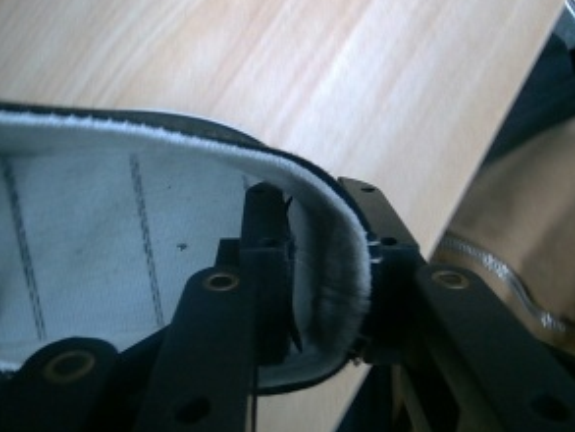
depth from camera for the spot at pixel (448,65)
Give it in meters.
About 0.181 m

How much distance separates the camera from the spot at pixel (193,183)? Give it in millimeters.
About 134 mm

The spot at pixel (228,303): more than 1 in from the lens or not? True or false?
True

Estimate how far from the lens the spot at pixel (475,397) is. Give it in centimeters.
About 5.5 cm

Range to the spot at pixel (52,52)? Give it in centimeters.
About 12.5 cm

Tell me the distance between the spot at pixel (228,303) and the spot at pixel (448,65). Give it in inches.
About 6.2 in

